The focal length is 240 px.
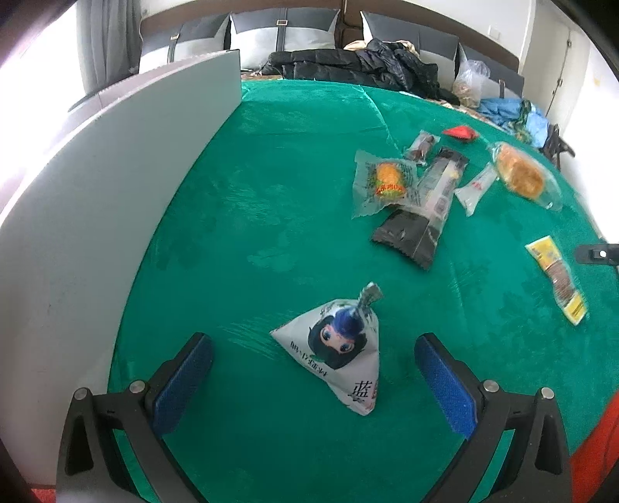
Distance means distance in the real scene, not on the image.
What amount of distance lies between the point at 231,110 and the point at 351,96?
228 millimetres

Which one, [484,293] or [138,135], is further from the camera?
[484,293]

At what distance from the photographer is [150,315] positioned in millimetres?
113

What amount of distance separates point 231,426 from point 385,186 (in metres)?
0.180

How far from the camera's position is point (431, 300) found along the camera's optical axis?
13.1 centimetres

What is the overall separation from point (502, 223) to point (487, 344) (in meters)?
0.140

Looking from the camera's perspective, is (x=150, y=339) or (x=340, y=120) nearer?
(x=150, y=339)

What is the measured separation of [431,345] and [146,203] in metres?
0.189

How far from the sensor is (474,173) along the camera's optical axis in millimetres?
233

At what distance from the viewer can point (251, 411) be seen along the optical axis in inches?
3.65

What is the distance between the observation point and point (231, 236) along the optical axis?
14.9cm

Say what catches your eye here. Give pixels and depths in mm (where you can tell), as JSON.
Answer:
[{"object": "green cloth", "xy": [271, 194], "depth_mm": 175}, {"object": "red packet", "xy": [460, 132], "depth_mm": 267}, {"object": "clear corn-snack bag", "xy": [383, 182]}, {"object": "grey upright panel", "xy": [116, 186], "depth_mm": 96}, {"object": "bread bag", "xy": [522, 176]}, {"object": "white triangular pouch", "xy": [337, 350], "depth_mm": 92}]

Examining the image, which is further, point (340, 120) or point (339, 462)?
point (340, 120)

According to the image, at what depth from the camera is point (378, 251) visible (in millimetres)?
149

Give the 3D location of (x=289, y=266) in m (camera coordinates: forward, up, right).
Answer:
(0.139, -0.001, -0.013)

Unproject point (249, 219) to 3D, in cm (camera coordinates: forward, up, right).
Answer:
(15.8, 3.1, -4.4)

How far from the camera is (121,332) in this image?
0.104 m

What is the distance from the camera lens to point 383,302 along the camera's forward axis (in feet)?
0.423
